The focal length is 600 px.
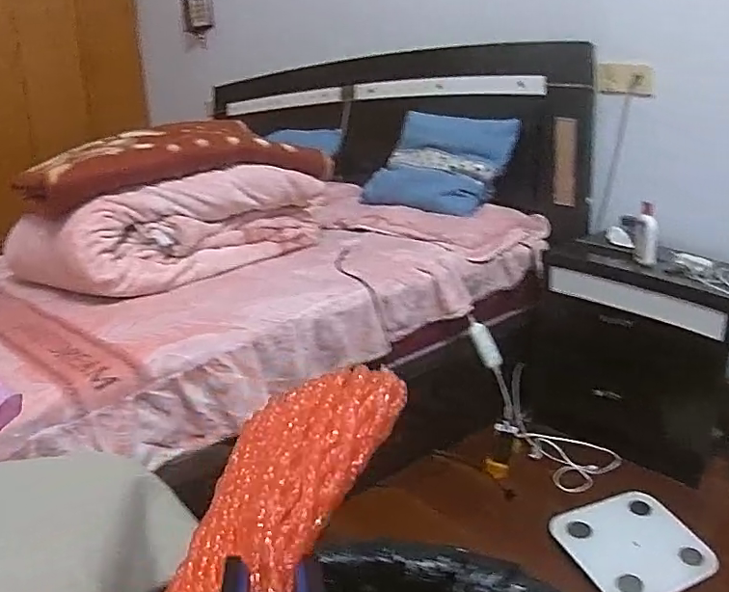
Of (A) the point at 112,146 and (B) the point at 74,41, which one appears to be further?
(B) the point at 74,41

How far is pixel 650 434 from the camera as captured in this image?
1279mm

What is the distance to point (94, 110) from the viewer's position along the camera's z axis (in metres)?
3.186

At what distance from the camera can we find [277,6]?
7.872 ft

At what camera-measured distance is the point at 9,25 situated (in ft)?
8.841

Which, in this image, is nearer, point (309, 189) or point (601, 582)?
point (601, 582)

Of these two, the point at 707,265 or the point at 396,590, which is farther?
the point at 707,265

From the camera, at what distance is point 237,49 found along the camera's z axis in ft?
8.749

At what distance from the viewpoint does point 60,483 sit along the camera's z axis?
0.443 metres

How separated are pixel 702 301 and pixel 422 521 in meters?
0.769

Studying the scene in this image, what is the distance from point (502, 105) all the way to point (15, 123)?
2620 mm

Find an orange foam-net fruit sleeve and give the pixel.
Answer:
(288, 534)

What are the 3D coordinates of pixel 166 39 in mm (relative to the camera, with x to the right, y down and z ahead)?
(-1054, -1545, 3074)

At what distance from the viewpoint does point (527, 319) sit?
5.033 ft

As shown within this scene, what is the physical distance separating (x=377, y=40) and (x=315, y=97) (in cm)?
38.0

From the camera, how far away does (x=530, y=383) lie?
4.896 feet

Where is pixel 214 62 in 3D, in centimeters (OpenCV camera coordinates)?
(-70.7, -123.3, 281.5)

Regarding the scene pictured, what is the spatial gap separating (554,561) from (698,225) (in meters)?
0.986
